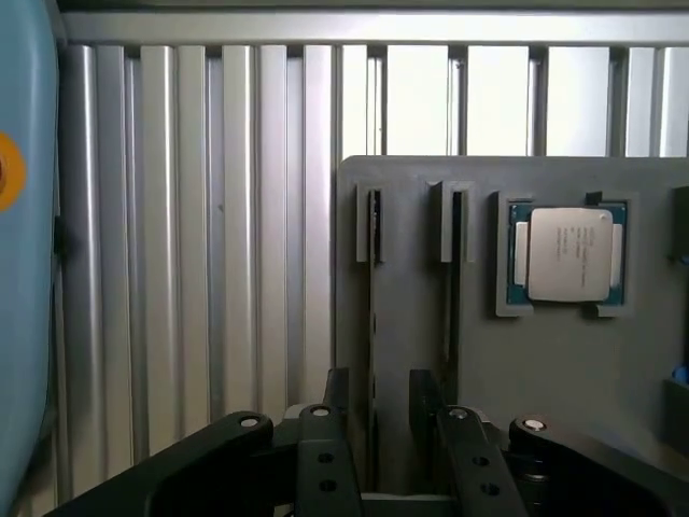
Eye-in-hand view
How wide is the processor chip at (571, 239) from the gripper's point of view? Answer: About 3.8 centimetres
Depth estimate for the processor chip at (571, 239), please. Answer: About 18.9 centimetres
